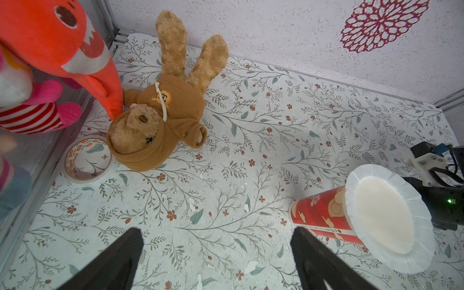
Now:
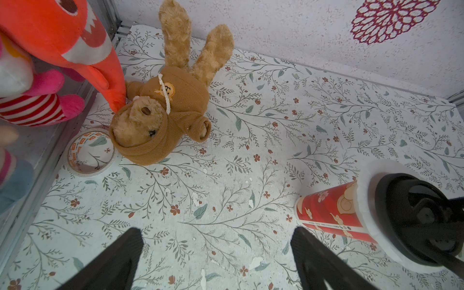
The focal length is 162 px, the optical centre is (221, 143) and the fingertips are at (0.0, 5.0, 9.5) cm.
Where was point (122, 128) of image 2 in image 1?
[119, 135]
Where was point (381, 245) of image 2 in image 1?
[368, 247]
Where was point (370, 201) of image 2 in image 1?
[358, 205]
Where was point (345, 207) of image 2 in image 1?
[335, 210]
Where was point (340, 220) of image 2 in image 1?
[331, 224]
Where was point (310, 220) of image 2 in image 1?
[304, 223]
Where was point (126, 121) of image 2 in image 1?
[123, 129]
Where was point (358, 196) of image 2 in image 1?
[346, 200]
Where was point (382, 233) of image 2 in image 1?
[369, 236]
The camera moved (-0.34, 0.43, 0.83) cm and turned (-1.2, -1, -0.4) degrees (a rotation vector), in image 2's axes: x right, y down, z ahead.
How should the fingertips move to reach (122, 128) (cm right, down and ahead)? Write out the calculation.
Same point in image 1: (119, 135)
Lens distortion: small
Without the rotation = (119, 135) rotated by (1.2, 1, 0.4) degrees = (123, 131)
Disparity in y = 131 - 128 = 3 px, too small to triangulate
Depth by eye ≈ 26.9 cm
Right of the camera ≈ -16.4 cm
Down from the camera ≈ -2.3 cm
Offset = (right, down, depth) - fingertips = (-16.4, -2.3, 26.9) - (0.0, 5.0, 9.5) = (-16.4, -7.3, 17.4) cm
Between the fingers? no
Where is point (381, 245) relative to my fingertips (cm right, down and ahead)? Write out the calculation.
Same point in image 1: (368, 247)
Lens distortion: small
Without the rotation = (368, 247) rotated by (1.2, 1, 0.4) degrees = (371, 245)
Disparity in x = 371 - 381 = -10 px
Pixels from centre = 371 - 221 = 150 px
Depth = (focal length * move right - pixels from centre * move ahead) / disparity = (162 * (-0.34) - 150 * 0.83) / (-10) = (-55.08 - 124.5) / (-10) = -179.58 / (-10) = 18.0 cm
Right of the camera ≈ 17.9 cm
Down from the camera ≈ 10.7 cm
Offset = (right, down, depth) - fingertips = (17.9, 10.7, 18.0) - (0.0, 5.0, 9.5) = (17.9, 5.7, 8.5) cm
Between the fingers? no
